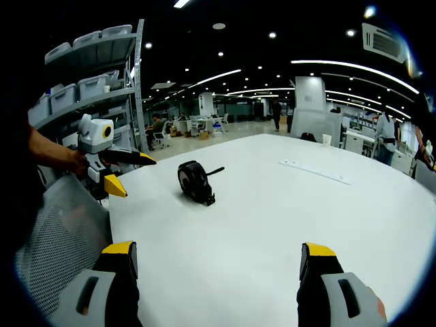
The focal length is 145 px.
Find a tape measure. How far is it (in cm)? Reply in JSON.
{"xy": [196, 180], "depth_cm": 31.0}
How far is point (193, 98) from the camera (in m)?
5.430
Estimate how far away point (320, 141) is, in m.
0.934
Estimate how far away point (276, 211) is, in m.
0.278
